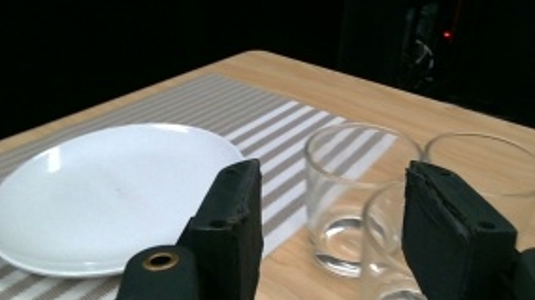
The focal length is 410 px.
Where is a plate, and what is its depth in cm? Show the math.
Pixel: (100, 200)
Edges: (2, 257), (216, 135)
Size in the image = sqrt((216 - 2)^2 + (257 - 135)^2) = 246 px
Actual size: about 19.7 cm
Distance = focal length * actual size / size in the image = 410 * 19.7 / 246 = 32.8 cm
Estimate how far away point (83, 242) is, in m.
0.299
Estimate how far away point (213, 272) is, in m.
0.075
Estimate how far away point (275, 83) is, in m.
0.551
